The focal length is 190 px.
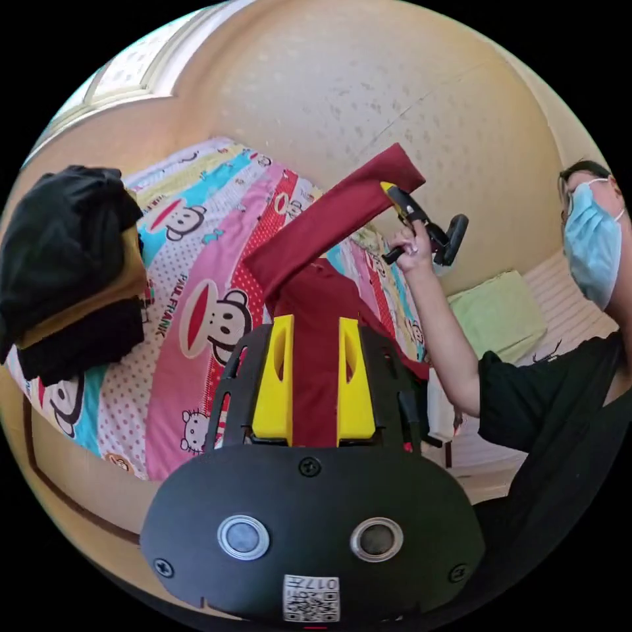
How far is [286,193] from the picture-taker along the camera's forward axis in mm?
883

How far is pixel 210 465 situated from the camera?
4.3 centimetres

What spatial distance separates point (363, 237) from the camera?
1.160 m

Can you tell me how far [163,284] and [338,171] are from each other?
1.365 m

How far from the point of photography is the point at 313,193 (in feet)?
3.586

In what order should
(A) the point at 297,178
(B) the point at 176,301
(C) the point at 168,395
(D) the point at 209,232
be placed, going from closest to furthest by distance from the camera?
(C) the point at 168,395, (B) the point at 176,301, (D) the point at 209,232, (A) the point at 297,178

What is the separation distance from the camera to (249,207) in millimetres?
653

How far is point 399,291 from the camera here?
3.903 feet

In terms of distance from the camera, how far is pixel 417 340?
104.0 centimetres

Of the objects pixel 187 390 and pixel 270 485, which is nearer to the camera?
pixel 270 485

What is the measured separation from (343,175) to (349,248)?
0.664 metres

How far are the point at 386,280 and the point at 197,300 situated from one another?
1076 mm

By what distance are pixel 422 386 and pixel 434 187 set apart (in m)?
1.494

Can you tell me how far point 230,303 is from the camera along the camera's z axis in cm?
44.5

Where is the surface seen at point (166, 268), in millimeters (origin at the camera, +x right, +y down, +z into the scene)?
(-387, -136, 368)

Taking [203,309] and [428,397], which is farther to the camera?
[428,397]

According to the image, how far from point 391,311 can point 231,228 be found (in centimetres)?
85.2

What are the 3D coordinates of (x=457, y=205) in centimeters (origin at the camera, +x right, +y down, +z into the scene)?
(123.3, -102.4, 115.8)

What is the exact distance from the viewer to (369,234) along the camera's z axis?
119.4 centimetres

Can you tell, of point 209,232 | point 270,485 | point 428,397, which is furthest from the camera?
point 428,397

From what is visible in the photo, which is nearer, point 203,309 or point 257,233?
point 203,309

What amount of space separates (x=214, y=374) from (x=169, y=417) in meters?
0.131

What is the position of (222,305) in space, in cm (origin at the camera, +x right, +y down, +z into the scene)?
(-24.1, -4.3, 43.1)
